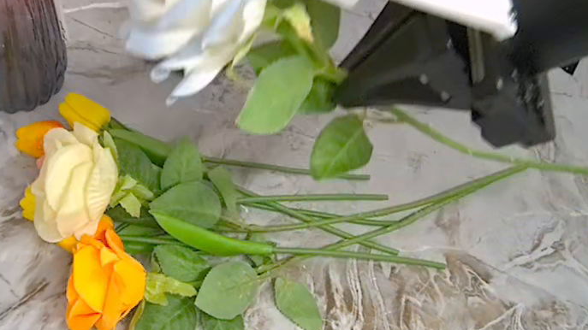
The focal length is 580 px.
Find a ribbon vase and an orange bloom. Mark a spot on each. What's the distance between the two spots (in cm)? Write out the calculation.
Ribbon vase: at (23, 35), depth ≈ 46.9 cm
Orange bloom: at (109, 277), depth ≈ 39.9 cm
Gap in the image plane ≈ 19.5 cm
Depth gap = 46.9 − 39.9 = 7.0 cm
Distance = √(gap in the image plane² + depth gap²) = √(19.5² + 7.0²) = 20.7 cm
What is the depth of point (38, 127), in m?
0.499
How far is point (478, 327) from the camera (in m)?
0.484
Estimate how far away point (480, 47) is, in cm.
24.5
